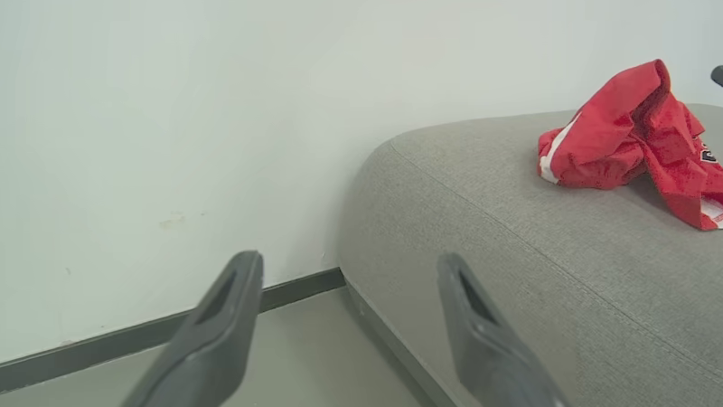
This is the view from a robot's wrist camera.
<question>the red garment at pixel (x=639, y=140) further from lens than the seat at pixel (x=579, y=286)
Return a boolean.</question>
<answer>True</answer>
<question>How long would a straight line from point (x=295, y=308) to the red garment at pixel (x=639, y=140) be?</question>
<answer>Approx. 57.6 cm.</answer>
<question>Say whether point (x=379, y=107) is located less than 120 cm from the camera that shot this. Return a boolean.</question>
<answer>True</answer>
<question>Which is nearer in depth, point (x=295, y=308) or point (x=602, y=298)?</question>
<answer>Point (x=602, y=298).</answer>
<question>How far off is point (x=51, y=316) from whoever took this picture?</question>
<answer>Approx. 56.1 cm.</answer>
